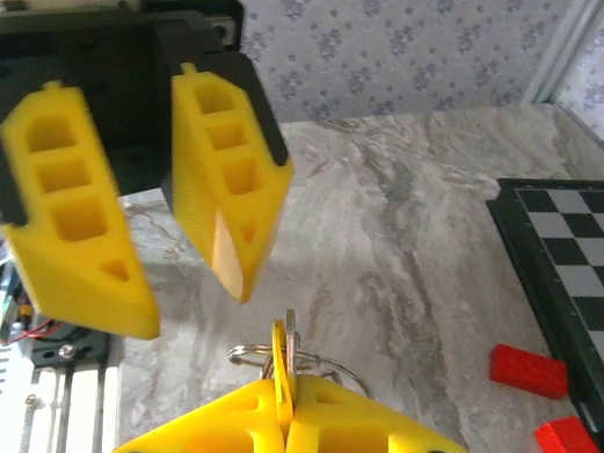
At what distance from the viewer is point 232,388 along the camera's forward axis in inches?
16.43

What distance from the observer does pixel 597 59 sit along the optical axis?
2.450 ft

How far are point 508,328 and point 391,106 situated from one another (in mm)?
453

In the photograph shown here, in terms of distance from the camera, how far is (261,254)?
0.118 metres

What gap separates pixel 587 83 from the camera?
0.770 m

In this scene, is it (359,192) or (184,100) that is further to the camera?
(359,192)

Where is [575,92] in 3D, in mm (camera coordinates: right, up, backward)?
(467, 230, -794)

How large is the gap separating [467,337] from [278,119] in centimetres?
46.6

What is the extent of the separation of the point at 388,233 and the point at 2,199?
1.641 ft

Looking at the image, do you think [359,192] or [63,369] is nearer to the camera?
[63,369]

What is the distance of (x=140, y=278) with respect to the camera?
0.337ft

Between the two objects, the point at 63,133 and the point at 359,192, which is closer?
the point at 63,133

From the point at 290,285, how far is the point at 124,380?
19.3cm

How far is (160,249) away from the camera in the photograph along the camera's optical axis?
0.520m

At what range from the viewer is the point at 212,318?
1.528ft

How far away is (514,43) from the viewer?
2.512ft

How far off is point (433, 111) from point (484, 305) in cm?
37.5

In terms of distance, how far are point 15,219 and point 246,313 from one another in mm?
388

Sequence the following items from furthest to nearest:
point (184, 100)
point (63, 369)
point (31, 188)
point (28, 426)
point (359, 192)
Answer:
1. point (359, 192)
2. point (63, 369)
3. point (28, 426)
4. point (184, 100)
5. point (31, 188)

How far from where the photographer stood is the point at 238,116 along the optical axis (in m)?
0.129

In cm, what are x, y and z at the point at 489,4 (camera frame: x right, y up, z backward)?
(28.6, 34.0, -70.3)

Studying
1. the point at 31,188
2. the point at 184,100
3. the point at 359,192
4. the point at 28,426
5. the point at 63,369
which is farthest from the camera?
the point at 359,192

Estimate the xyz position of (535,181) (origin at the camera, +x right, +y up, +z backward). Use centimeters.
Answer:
(29.7, 5.8, -59.0)
